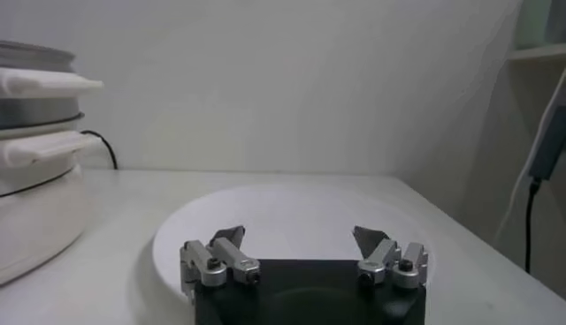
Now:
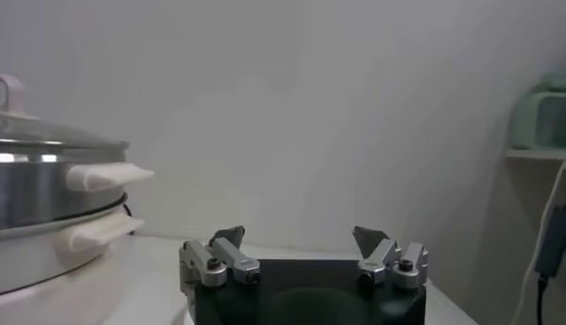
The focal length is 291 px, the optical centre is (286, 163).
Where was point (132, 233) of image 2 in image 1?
[115, 168]
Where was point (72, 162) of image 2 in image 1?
out of view
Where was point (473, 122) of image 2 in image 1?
[475, 21]
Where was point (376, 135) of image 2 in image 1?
[365, 44]
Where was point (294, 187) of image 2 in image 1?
[279, 108]
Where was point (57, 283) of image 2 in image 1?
[5, 202]
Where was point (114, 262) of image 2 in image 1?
[81, 186]
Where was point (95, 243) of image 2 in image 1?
[35, 156]
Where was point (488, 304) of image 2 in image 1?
[479, 215]
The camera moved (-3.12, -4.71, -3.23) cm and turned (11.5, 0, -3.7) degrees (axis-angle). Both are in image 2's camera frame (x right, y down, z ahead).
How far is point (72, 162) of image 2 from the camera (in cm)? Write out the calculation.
Same point in image 1: out of view, so can't triangulate
Depth: about 27.6 cm
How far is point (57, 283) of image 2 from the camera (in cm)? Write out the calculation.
Same point in image 1: (5, 202)
Lens distortion: small
Corrected for the turn = (5, 202) rotated by (-11.5, 0, 3.7) degrees = (-11, 244)
Parallax in x = -11 - 57 = -68 px
Pixels from centre = -11 - 286 = -297 px
Depth = (focal length * move right - pixels from centre * move ahead) / parallax = (291 * (-3.12) - (-297) * (-3.23)) / (-68) = (-907.92 - 959.31) / (-68) = -1867.23 / (-68) = 27.5 cm
